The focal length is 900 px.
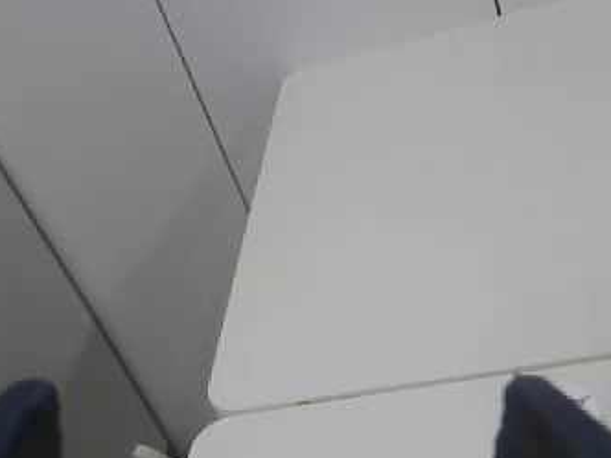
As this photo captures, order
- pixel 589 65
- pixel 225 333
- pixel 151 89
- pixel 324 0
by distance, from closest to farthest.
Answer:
1. pixel 225 333
2. pixel 589 65
3. pixel 324 0
4. pixel 151 89

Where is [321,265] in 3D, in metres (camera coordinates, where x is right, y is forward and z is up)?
(0.014, 0.807, -0.033)

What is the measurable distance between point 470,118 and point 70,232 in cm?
69.4

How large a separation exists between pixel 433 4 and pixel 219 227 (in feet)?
1.491

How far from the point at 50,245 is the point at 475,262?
0.834 meters

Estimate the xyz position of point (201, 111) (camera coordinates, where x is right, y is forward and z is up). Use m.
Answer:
(-0.141, 1.214, 0.160)

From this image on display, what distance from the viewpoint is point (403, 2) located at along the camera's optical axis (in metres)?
1.098

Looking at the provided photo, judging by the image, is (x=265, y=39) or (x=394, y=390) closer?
(x=394, y=390)

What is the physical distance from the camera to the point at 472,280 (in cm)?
72.8

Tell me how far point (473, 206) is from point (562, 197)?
0.244ft

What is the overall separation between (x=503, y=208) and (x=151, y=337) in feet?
2.758

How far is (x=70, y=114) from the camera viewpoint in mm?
1234

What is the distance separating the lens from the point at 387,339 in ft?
2.313

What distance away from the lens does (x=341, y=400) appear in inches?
26.34

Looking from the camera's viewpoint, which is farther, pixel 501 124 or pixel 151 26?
pixel 151 26

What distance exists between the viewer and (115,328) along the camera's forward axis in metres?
1.485

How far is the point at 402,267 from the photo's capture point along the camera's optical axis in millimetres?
769

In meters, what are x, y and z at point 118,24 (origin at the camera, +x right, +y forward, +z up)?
(-0.240, 1.145, 0.262)

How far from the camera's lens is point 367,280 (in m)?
0.770

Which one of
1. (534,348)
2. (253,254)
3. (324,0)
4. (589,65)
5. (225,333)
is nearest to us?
(534,348)

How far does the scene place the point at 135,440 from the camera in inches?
61.20

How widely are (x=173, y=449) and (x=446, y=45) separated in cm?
93.9

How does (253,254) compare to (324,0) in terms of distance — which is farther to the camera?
(324,0)
